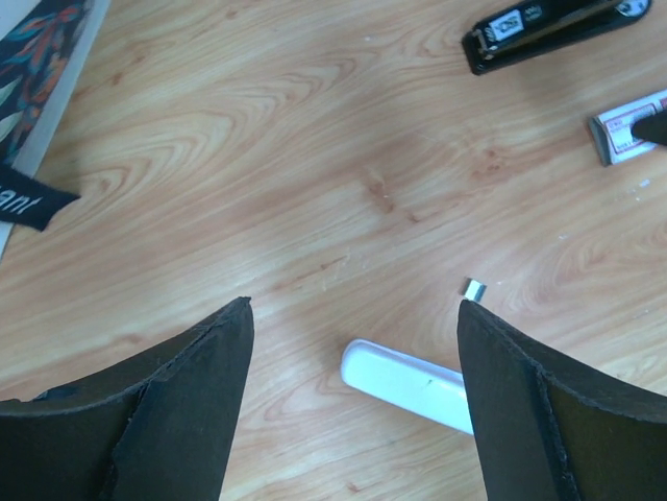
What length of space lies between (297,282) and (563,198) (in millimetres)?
214

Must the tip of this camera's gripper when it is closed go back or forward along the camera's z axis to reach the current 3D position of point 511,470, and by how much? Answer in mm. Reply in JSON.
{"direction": "back", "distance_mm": 54}

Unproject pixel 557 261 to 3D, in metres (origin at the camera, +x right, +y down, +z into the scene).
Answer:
(0.173, 0.008, 0.339)

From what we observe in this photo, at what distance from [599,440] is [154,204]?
33.0 cm

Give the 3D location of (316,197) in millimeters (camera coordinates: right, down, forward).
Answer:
(-12, -39, 338)

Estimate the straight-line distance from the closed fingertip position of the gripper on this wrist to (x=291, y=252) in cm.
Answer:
19.3

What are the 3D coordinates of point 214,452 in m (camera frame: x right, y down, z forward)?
(-0.028, 0.048, 0.109)

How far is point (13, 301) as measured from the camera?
0.336 meters

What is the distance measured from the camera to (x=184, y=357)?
94 mm

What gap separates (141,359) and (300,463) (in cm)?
27.9

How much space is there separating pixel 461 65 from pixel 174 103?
0.217 m

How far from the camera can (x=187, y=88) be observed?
338 millimetres

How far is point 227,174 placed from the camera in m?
0.338

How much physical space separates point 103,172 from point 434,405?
0.285 meters

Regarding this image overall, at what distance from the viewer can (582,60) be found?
0.340 meters

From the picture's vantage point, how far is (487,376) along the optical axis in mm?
112

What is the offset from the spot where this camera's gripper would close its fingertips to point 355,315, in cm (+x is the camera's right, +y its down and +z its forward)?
(1.0, 3.0, 18.9)

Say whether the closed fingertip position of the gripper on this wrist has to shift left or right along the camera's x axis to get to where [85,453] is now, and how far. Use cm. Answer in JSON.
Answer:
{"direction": "left", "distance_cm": 3.8}

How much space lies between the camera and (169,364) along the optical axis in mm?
90

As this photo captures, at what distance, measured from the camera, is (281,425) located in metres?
0.337

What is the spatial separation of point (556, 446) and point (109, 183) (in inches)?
13.45

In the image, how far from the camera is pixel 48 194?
0.303m
